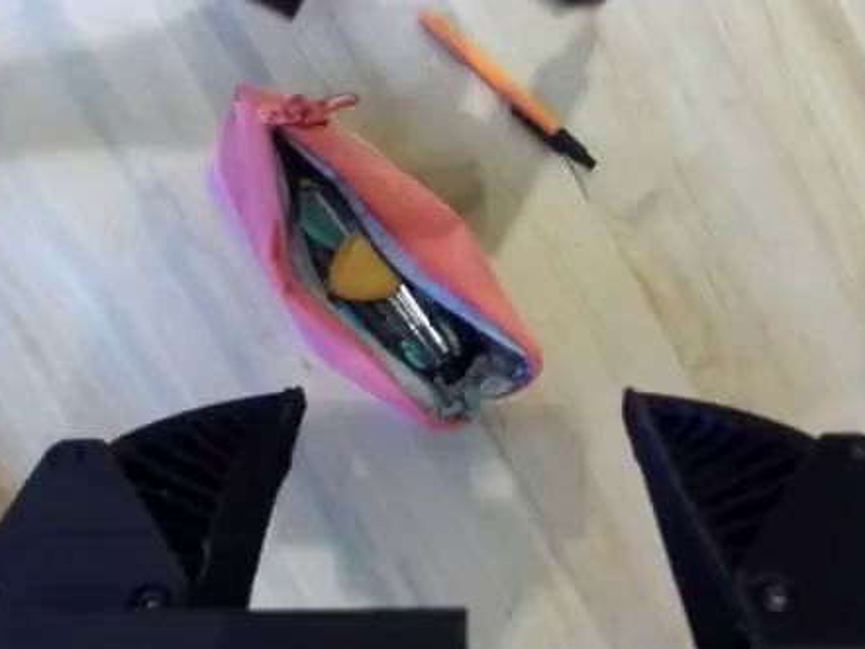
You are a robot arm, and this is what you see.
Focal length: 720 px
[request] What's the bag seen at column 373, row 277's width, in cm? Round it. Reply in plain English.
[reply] The physical width of the bag seen at column 373, row 277 comes out to 10 cm.
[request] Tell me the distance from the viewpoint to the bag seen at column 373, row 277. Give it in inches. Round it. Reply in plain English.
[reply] The z-distance from the camera to the bag seen at column 373, row 277 is 16 in.
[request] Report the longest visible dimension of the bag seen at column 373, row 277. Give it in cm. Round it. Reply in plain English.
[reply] From one end to the other, the bag seen at column 373, row 277 is roughly 21 cm.
